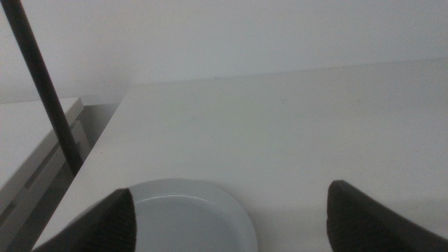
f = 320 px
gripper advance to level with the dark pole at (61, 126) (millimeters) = 289
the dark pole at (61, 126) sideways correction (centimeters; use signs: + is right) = -22
